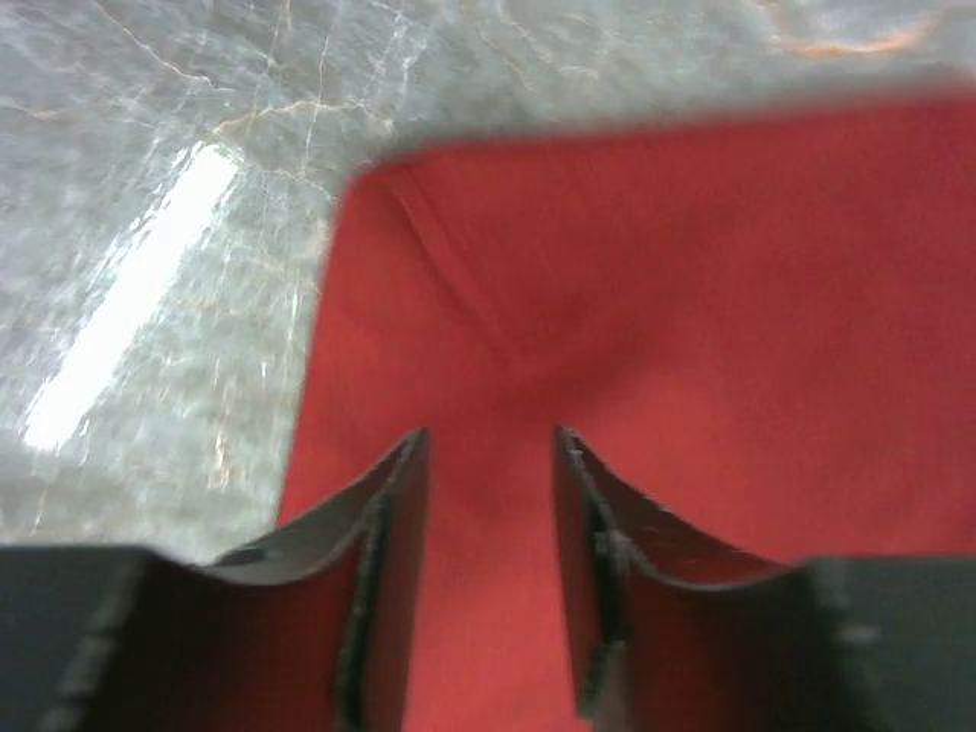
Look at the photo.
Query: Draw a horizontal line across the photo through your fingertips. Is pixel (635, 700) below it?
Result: yes
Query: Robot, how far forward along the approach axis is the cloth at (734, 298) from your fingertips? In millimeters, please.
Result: 126 millimeters
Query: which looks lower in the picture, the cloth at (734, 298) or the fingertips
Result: the fingertips
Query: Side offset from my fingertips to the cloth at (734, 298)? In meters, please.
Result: right: 0.12 meters
